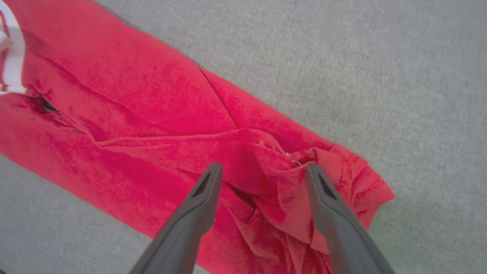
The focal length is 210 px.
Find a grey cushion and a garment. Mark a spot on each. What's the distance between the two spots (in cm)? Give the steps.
Grey cushion: at (393, 59), depth ≈ 16.8 cm
Garment: at (116, 119), depth ≈ 15.7 cm
Difference across the image ≈ 21.9 cm
Depth difference = 16.8 − 15.7 = 1.1 cm
Straight-line distance = √(difference across the image² + depth difference²) = √(21.9² + 1.1²) = 21.9 cm
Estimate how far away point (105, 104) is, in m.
0.160
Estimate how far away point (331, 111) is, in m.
0.161
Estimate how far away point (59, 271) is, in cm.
15.5
